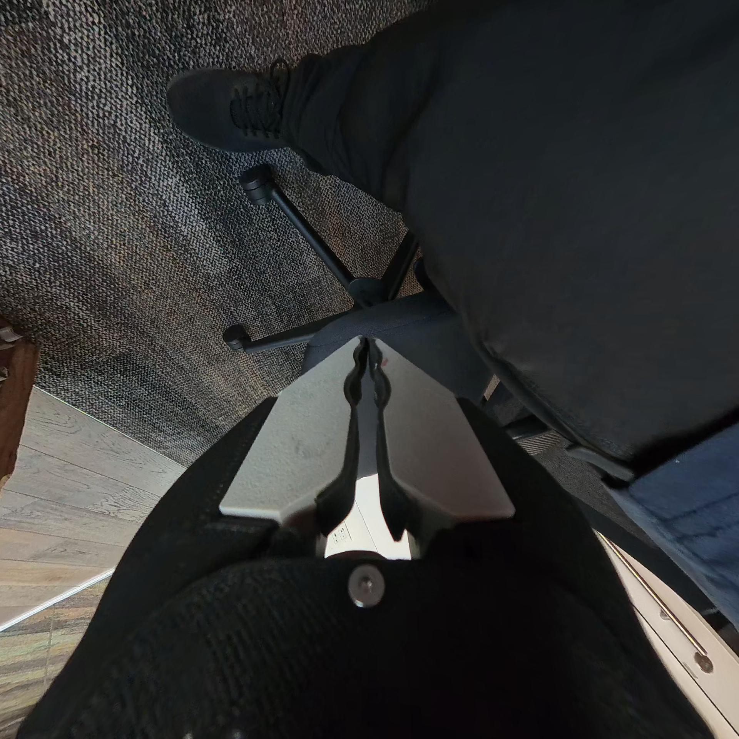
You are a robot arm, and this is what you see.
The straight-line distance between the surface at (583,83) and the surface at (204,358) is 0.93m.
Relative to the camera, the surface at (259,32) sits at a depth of 0.49m.
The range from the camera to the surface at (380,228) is 0.84m.
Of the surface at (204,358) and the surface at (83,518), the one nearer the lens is the surface at (204,358).
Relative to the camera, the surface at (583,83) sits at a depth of 0.15m.
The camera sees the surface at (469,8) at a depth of 0.20m.
